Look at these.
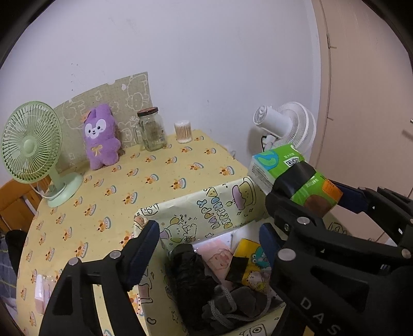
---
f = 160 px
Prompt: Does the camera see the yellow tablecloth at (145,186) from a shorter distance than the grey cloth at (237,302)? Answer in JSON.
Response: {"answer": false}

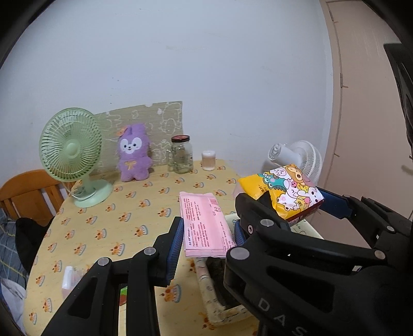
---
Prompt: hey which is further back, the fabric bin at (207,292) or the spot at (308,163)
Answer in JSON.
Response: {"answer": "spot at (308,163)"}

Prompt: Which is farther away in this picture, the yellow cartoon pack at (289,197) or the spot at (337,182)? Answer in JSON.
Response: {"answer": "spot at (337,182)"}

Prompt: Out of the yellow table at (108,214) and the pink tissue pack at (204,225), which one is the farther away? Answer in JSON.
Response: {"answer": "yellow table"}

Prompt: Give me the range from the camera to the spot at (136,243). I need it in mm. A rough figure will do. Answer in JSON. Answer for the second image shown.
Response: {"answer_mm": 317}

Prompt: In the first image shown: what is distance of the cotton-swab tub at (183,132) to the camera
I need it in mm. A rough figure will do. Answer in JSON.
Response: {"answer_mm": 523}

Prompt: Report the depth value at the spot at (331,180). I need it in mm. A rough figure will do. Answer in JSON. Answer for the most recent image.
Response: {"answer_mm": 947}

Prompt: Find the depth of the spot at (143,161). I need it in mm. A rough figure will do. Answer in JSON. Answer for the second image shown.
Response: {"answer_mm": 564}

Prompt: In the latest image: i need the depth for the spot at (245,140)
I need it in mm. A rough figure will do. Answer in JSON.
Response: {"answer_mm": 768}

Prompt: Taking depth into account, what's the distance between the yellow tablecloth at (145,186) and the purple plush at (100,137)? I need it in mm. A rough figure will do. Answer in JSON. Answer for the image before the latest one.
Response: {"answer_mm": 261}

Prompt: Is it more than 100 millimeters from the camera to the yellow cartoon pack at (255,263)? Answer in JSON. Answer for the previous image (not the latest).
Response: {"answer": true}

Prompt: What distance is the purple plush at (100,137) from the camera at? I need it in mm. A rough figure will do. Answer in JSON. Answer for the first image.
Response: {"answer_mm": 422}

